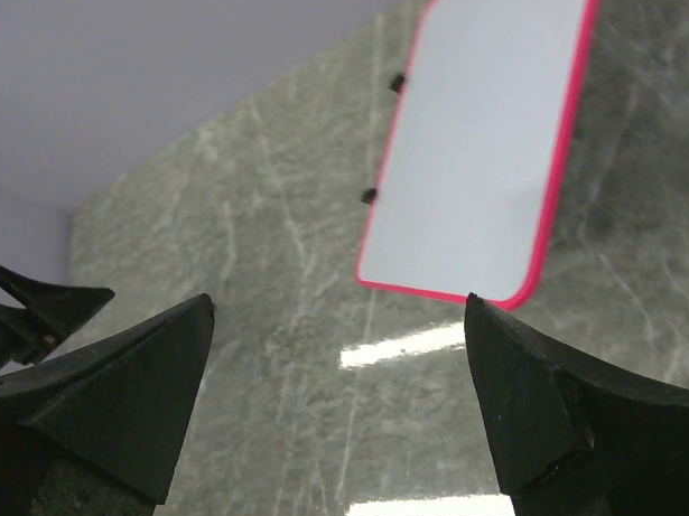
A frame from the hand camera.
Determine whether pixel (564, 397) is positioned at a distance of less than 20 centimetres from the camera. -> yes
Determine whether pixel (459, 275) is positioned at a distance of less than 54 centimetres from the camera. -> yes
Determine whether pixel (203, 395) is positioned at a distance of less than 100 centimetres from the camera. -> yes
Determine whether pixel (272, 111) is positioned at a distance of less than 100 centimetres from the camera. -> yes
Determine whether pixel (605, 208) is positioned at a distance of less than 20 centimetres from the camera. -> no
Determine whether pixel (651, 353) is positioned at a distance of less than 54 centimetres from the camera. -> yes
